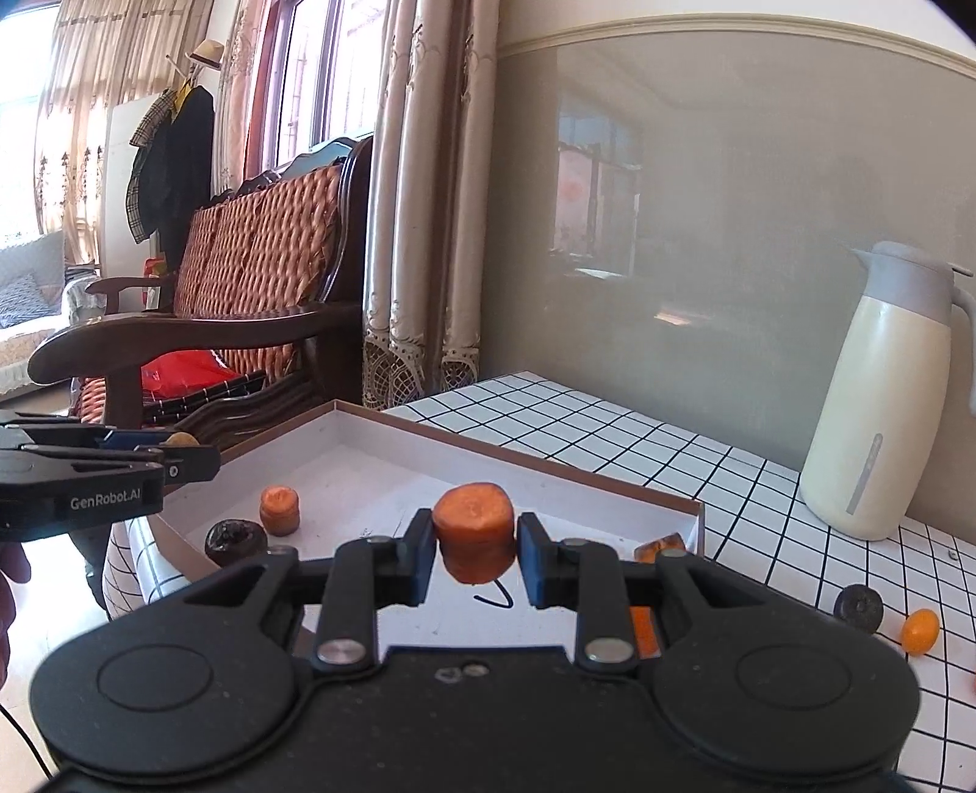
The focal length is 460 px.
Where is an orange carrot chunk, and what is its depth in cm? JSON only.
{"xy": [476, 531], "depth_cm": 13.0}
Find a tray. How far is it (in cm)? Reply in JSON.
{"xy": [549, 488], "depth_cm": 33.7}
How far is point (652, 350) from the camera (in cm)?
56.6
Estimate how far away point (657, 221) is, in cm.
51.7
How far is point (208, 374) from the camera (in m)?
0.829
